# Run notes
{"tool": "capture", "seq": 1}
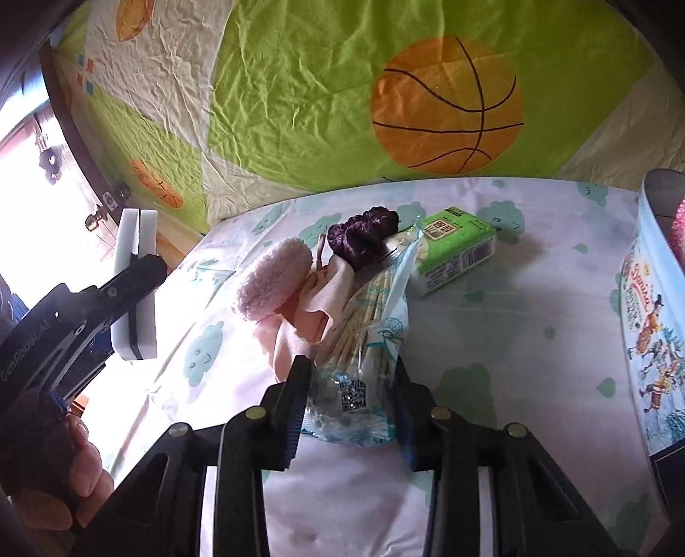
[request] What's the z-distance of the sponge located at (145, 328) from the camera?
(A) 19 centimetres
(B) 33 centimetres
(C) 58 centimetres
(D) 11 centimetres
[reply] (D)
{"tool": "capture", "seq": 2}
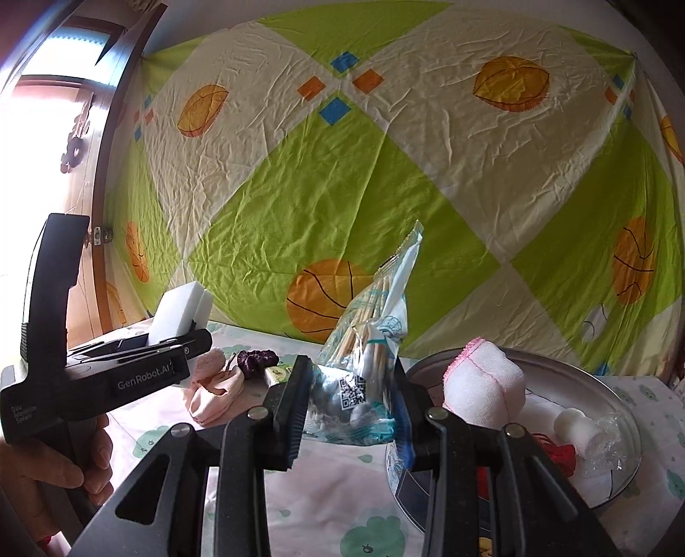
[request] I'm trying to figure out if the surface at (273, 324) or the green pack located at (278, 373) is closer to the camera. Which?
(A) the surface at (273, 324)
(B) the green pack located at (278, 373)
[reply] (B)
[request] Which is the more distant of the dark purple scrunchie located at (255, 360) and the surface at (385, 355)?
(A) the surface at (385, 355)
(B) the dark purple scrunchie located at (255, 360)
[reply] (B)
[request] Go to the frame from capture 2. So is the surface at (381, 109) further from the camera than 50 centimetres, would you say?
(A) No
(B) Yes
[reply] (A)
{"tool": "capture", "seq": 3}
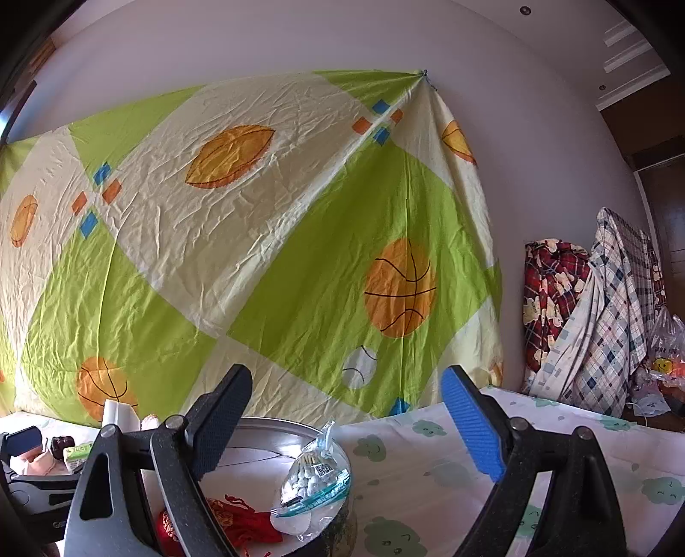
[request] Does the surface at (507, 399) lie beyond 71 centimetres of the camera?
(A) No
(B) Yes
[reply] (A)
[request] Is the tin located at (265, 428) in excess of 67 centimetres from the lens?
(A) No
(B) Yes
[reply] (A)
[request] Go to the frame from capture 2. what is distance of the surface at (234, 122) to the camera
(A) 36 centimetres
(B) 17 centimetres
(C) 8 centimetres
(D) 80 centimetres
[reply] (A)
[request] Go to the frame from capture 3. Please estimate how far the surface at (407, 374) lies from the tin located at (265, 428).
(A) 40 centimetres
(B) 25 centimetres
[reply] (B)
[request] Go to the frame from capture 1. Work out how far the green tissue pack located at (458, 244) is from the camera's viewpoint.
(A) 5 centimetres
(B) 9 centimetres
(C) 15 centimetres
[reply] (C)
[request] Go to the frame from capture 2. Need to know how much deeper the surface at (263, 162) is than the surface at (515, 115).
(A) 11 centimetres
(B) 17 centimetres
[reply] (A)
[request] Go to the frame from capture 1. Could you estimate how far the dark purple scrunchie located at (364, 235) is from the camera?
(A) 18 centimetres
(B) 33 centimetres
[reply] (A)
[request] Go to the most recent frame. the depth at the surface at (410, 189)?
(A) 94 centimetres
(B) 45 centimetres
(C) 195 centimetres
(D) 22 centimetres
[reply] (B)
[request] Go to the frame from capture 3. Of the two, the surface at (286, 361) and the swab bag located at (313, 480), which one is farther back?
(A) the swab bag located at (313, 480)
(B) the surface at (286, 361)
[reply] (B)
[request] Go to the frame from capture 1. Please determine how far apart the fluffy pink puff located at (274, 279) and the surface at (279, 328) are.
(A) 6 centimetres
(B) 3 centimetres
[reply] (B)
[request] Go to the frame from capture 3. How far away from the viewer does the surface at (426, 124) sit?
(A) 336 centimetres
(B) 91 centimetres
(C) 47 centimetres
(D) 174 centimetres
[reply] (C)
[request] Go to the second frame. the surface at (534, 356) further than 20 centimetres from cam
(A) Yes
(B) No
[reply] (A)
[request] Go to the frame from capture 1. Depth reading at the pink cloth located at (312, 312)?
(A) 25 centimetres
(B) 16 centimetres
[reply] (B)
